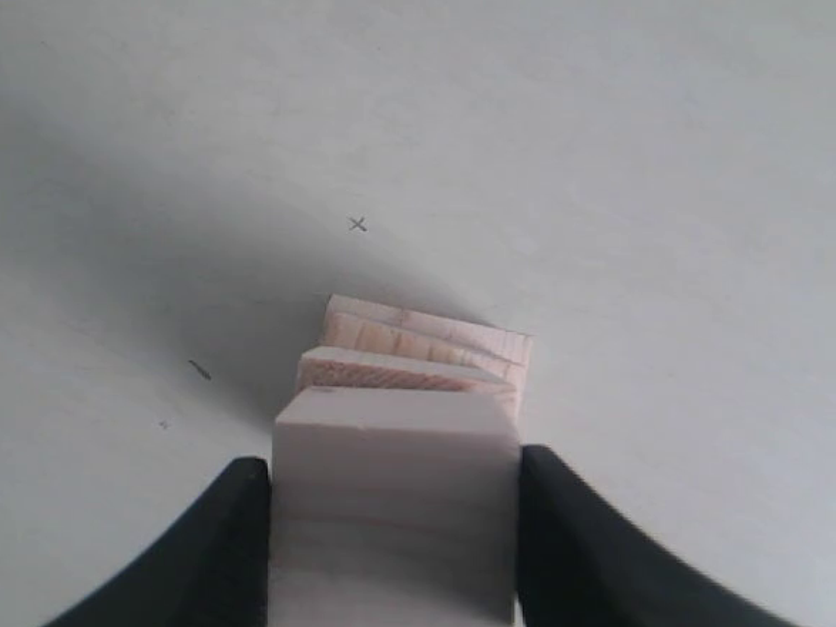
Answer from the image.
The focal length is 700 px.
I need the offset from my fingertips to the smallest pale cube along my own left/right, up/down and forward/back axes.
0.0 inches right, 0.0 inches down, 0.3 inches back
